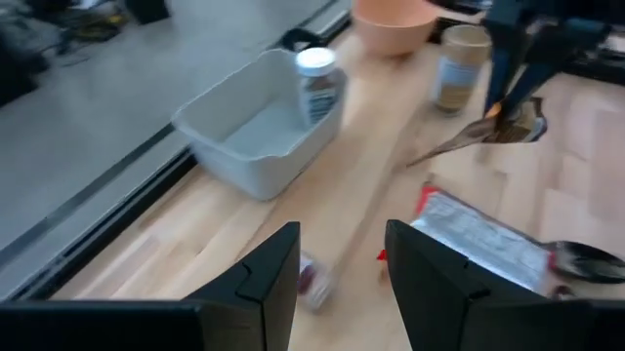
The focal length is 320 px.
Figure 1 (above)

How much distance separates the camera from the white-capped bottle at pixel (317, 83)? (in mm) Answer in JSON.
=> {"result_mm": 382}
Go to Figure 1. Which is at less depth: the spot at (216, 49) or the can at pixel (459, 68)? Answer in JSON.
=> {"result": "can at pixel (459, 68)"}
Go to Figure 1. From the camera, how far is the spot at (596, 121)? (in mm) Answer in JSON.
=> {"result_mm": 451}
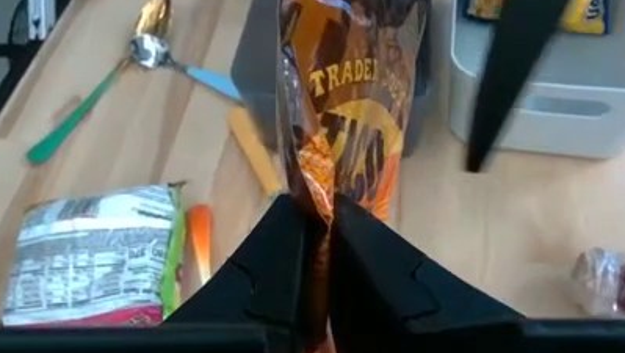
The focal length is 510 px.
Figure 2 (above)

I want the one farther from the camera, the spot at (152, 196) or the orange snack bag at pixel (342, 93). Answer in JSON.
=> {"result": "spot at (152, 196)"}
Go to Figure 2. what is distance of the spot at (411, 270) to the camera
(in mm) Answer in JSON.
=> {"result_mm": 76}
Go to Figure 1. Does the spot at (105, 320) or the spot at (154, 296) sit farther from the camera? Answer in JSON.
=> {"result": "spot at (154, 296)"}
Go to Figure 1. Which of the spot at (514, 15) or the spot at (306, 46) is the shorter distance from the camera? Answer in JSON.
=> {"result": "spot at (514, 15)"}
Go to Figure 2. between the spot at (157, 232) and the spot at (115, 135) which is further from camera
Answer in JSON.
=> {"result": "spot at (115, 135)"}
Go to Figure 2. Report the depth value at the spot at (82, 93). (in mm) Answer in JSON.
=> {"result_mm": 464}
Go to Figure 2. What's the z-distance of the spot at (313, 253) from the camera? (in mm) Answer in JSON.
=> {"result_mm": 89}
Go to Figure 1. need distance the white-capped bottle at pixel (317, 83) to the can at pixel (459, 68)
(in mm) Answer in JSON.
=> {"result_mm": 188}
